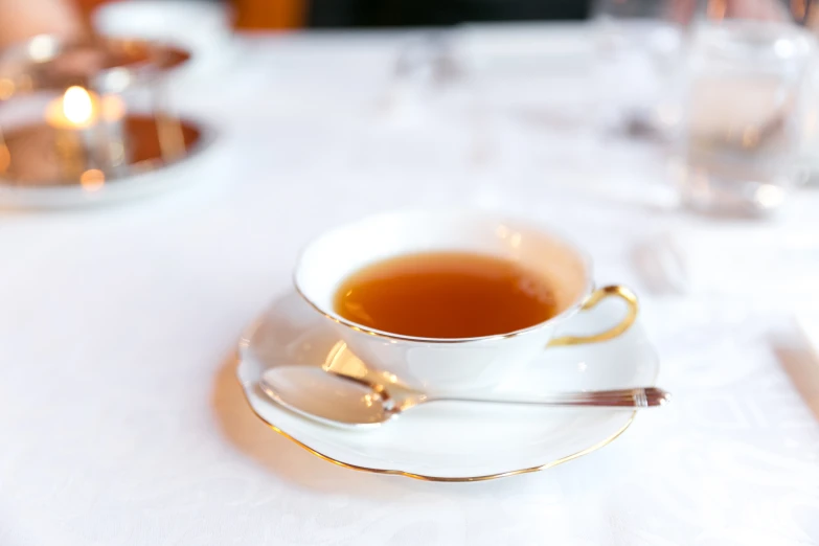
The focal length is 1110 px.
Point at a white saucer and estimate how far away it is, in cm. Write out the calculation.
Position in the image: (450, 422)
Edge pixels: (246, 393), (632, 412)
Size in the image = √((632 - 246)² + (412 - 393)²) = 386 px
Actual size ≈ 12.4 cm
Distance = focal length × actual size / size in the image = 1110 × 12.4 / 386 = 35.7 cm
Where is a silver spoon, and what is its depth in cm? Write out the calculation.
Position in the image: (385, 404)
Edge pixels: (259, 385), (667, 401)
Size in the image = √((667 - 259)² + (401 - 385)²) = 408 px
Actual size ≈ 13.3 cm
Distance = focal length × actual size / size in the image = 1110 × 13.3 / 408 = 36.2 cm
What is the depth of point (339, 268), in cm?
41.5
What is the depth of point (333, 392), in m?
0.36
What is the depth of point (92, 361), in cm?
40.9
